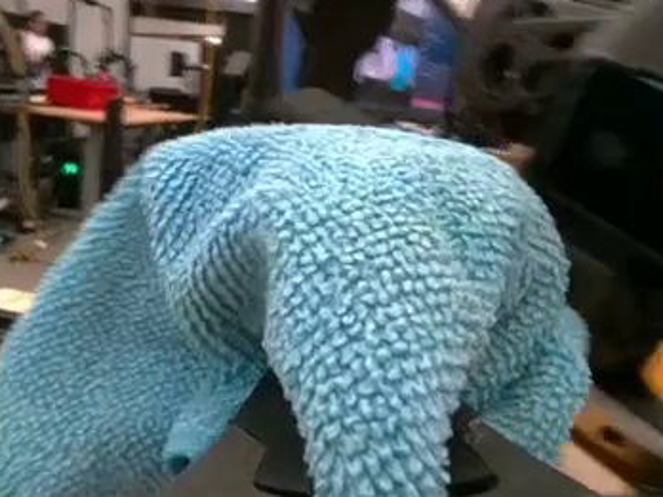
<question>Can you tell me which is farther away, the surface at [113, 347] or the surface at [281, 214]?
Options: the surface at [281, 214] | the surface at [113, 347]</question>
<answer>the surface at [113, 347]</answer>
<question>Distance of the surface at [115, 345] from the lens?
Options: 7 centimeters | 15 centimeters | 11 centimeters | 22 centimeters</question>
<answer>11 centimeters</answer>
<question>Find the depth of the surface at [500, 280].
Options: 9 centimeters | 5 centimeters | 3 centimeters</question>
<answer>9 centimeters</answer>
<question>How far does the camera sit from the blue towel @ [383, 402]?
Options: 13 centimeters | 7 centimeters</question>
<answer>7 centimeters</answer>
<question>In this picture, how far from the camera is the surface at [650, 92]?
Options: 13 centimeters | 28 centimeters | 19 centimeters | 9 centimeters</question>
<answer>13 centimeters</answer>
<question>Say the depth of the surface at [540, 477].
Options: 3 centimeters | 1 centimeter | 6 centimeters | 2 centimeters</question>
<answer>6 centimeters</answer>
